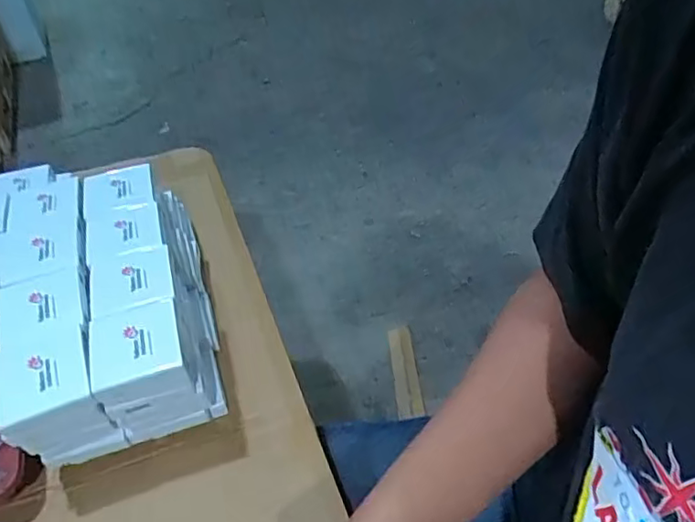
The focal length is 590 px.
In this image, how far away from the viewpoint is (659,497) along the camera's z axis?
27.5 cm

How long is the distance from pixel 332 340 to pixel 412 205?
0.58 metres

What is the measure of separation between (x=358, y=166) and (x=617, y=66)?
1.66 metres

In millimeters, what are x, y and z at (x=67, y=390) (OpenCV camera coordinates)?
(-251, 116, 526)

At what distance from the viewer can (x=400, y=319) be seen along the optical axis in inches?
68.03

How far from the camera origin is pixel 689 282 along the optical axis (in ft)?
0.84

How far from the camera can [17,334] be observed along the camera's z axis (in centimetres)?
56.6

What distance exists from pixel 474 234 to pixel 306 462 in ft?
4.96

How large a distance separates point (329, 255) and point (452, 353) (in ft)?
1.52

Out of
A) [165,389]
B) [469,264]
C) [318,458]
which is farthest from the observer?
[469,264]

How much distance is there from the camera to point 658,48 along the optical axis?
25.8 cm

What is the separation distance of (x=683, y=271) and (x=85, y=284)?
0.55 metres

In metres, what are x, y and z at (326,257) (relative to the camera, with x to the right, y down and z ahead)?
(-0.065, -0.010, 1.788)

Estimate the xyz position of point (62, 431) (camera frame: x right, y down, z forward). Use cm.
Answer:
(-27.1, 16.2, 55.7)

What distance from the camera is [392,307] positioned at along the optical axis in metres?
1.72

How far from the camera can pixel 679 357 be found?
0.856ft

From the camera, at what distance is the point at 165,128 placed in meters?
2.34

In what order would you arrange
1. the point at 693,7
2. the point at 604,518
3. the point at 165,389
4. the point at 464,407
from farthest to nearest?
the point at 165,389 > the point at 464,407 > the point at 604,518 > the point at 693,7

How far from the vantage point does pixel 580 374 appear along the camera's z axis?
0.42m

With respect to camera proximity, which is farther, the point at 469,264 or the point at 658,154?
the point at 469,264

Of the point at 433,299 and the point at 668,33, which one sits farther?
the point at 433,299

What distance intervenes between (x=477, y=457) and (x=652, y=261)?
179 millimetres

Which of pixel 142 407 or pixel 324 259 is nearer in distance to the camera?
pixel 142 407
